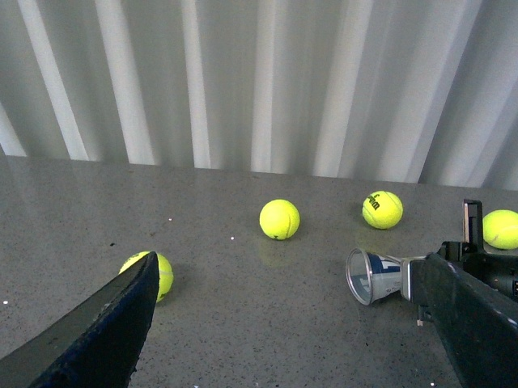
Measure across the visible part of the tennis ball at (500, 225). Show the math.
Real span ≈ 6.8 cm
Opposite edges: (500, 209), (500, 248)
Apparent span = 248 - 209 = 39 px
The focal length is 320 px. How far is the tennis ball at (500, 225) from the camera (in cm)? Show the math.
Distance = focal length × real span / apparent span = 320 × 6.8 / 39 = 55.8 cm
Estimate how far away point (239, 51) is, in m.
0.64
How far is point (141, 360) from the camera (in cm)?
35.9
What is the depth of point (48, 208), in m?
0.60
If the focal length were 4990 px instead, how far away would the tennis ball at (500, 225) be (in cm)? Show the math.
Distance = focal length × real span / apparent span = 4990 × 6.8 / 39 = 870.1 cm
